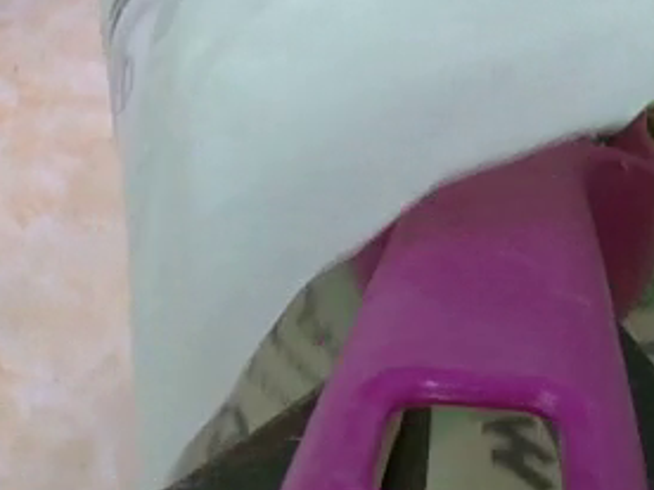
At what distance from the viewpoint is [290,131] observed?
0.346 feet

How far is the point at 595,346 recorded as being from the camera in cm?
8.7

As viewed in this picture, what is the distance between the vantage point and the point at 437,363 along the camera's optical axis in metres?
0.08

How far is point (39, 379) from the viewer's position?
31.0 centimetres

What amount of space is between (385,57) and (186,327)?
0.118ft

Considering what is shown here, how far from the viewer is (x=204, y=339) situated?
0.11m

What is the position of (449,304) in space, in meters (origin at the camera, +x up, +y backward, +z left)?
(-0.005, -0.092, -0.011)

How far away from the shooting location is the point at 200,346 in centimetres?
11.4

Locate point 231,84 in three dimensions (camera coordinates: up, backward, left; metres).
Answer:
(0.017, -0.108, 0.009)

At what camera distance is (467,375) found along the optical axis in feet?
0.27

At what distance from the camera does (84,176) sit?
1.121 feet

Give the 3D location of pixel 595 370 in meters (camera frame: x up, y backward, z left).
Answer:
(-0.011, -0.083, -0.022)

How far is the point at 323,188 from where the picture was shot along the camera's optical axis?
0.10m
